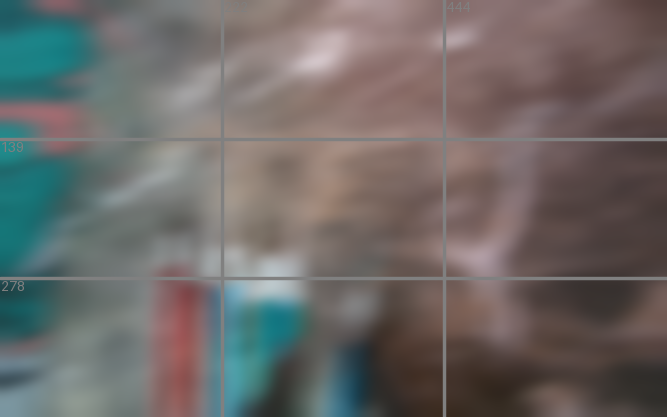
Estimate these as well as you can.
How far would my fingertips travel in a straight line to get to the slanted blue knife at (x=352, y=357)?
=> 1.0 cm
